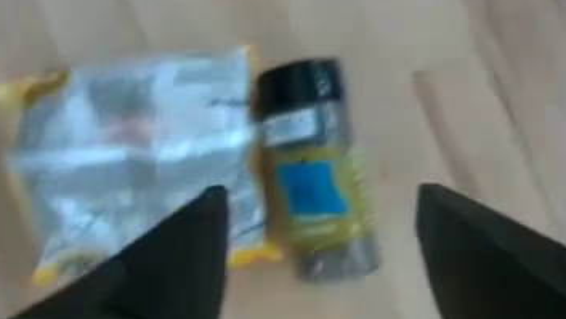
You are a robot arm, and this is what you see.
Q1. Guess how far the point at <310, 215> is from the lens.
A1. ~24.3 cm.

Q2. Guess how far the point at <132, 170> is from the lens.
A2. ~24.1 cm.

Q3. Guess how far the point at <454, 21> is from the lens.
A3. ~29.1 cm.

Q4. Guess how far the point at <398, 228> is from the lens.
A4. ~28.5 cm.

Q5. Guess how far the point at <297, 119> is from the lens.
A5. ~24.2 cm.

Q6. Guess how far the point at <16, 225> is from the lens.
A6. ~27.8 cm.

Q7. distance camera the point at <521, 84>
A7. ~29.1 cm.

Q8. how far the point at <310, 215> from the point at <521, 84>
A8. ~14.8 cm.

